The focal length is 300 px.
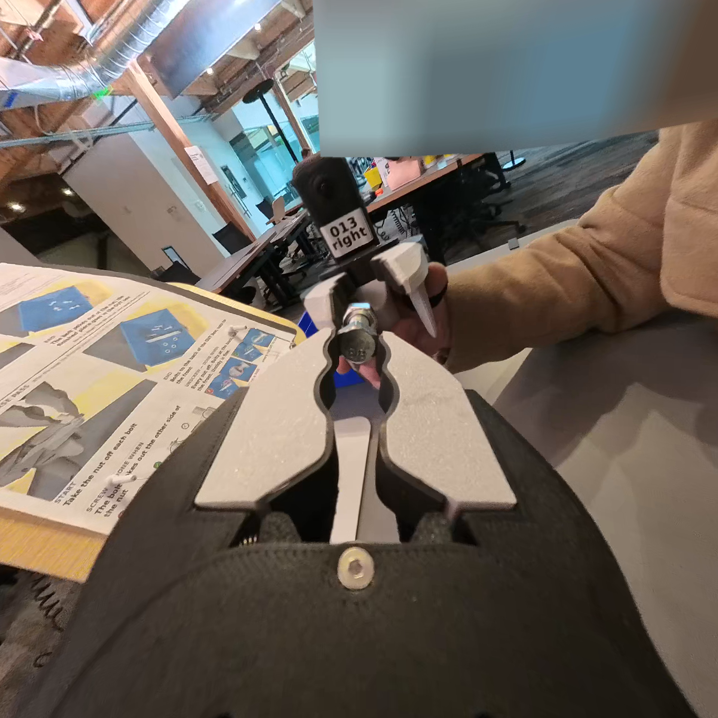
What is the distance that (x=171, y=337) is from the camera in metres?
0.368

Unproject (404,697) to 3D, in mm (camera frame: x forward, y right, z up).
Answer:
(37, 6, -42)

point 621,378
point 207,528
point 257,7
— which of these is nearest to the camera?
point 207,528

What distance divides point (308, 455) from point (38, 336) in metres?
0.417

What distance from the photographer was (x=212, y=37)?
129.27 inches

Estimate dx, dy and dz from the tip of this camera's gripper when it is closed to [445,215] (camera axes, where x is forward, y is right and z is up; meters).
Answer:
(2.160, 0.662, 1.083)

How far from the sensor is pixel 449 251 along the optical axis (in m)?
2.462

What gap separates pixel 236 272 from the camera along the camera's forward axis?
92.41 inches

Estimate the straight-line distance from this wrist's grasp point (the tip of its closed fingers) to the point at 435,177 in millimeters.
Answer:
1707

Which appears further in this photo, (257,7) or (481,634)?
(257,7)

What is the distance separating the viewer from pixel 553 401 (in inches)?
14.48

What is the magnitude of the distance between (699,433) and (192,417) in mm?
488

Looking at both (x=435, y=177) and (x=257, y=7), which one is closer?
(x=435, y=177)

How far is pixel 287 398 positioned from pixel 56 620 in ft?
8.368

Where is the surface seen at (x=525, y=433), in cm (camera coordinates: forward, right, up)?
(35.5, 19.7, -8.8)

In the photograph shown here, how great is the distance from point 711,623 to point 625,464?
117mm

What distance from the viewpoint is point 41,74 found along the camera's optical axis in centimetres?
275.2

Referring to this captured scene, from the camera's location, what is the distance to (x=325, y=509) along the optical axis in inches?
14.57

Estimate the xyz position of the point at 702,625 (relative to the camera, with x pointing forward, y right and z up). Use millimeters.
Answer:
(204, 233, -180)

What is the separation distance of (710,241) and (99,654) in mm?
387

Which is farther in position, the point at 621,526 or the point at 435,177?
the point at 435,177

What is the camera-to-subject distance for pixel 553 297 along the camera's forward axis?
0.321 metres

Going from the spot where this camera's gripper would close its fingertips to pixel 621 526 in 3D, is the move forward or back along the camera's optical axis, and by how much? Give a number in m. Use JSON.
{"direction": "forward", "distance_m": 0.116}

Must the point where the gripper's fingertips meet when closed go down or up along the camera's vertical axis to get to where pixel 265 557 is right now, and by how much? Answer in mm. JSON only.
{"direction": "down", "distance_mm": 43}

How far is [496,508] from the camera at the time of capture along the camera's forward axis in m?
0.062

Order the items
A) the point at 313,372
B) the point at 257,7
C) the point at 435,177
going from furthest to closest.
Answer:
the point at 257,7 → the point at 435,177 → the point at 313,372

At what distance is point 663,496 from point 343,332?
32.7 centimetres
